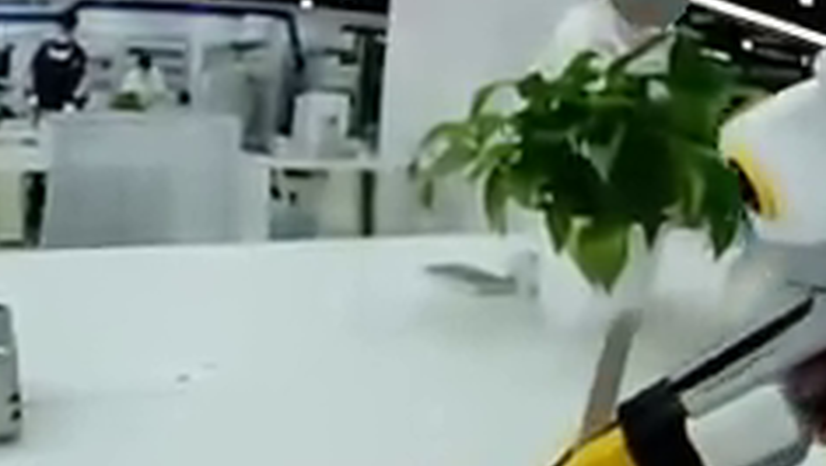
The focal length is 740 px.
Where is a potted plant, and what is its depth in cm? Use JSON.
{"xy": [596, 148], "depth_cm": 71.3}
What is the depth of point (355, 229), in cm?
388.0
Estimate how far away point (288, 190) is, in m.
3.756
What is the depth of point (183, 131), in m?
1.652
